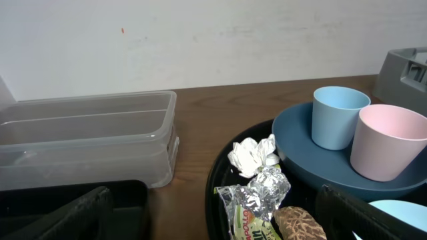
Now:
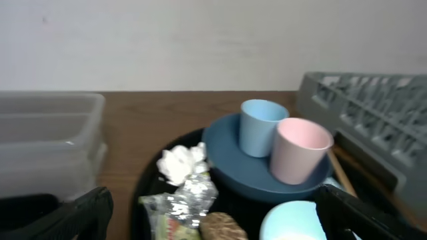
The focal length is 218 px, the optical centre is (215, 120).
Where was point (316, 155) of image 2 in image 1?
[415, 146]
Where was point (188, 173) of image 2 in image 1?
[259, 165]
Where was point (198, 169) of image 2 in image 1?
[269, 162]
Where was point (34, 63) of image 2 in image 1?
[117, 69]
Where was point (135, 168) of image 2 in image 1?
[206, 160]
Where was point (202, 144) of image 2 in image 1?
[272, 136]
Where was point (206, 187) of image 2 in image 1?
[278, 180]
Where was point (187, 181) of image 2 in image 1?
[258, 174]
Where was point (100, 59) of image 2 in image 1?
[168, 59]
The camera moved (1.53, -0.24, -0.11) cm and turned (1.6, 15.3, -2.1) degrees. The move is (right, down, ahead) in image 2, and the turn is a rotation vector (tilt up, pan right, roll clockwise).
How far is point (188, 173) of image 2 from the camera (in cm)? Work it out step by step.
Same point in image 1: (259, 165)
Lens distortion: small
With the camera's turn undone = (259, 165) rotated by (-1.6, -15.3, 2.1) degrees = (199, 171)
Disparity in x = 199 − 188 = 11 px
Pixels from centre = 199 − 215 = -16 px
Depth = (focal length × move right − pixels from centre × move ahead) ÷ disparity = (218 × 1.53 − (-16) × (-0.11)) ÷ 11 = (333.54 − 1.76) ÷ 11 = 331.78 ÷ 11 = 30.2 cm
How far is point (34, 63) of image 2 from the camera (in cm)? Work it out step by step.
Same point in image 1: (117, 69)
Lens distortion: small
With the camera's turn undone = (117, 69) rotated by (-1.6, -15.3, 2.1) degrees = (39, 62)
Disparity in x = 39 − 34 = 5 px, too small to triangulate
Estimated depth ≈ 49.4 cm
